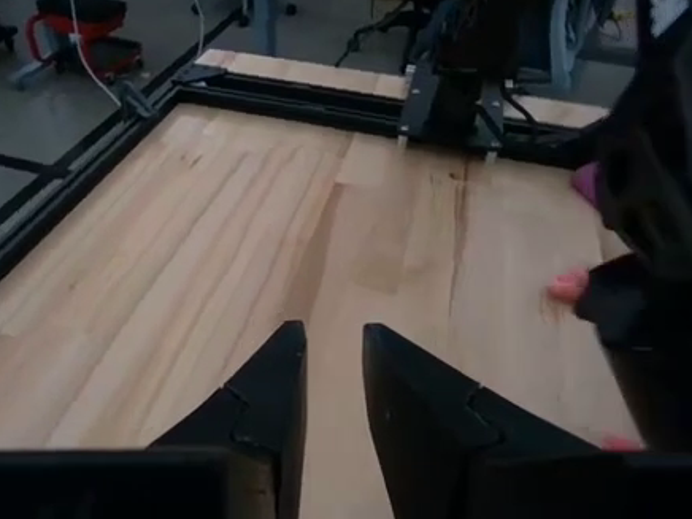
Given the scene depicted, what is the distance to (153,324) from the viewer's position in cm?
41.3

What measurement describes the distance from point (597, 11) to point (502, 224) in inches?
69.26

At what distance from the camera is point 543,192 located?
0.614 m

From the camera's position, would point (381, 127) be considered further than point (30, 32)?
No

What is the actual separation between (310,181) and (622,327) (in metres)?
0.431

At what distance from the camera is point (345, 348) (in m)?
0.418

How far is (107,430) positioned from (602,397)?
0.366m

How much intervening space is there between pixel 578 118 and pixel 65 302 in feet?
2.223

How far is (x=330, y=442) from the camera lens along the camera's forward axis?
355 millimetres

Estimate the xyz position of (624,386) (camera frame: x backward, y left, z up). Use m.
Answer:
(-0.210, -0.106, -0.049)

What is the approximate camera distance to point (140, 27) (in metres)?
3.272

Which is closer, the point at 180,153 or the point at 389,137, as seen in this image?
the point at 180,153

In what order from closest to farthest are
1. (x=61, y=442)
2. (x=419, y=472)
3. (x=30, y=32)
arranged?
(x=419, y=472) → (x=61, y=442) → (x=30, y=32)

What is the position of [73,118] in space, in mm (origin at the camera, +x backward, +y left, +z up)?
(-2476, 1389, 723)

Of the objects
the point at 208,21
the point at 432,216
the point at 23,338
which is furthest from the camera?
the point at 208,21

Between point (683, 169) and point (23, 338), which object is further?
point (23, 338)

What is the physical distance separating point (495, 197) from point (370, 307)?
232 mm

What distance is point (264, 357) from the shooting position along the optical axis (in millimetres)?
85

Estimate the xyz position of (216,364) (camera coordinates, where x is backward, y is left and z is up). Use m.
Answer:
(-0.392, 0.101, -0.082)

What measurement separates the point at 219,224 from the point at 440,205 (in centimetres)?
24.1

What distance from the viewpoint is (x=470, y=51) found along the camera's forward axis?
56.8 cm

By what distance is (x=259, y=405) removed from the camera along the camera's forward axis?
2.66 inches

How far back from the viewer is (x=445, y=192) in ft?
1.964
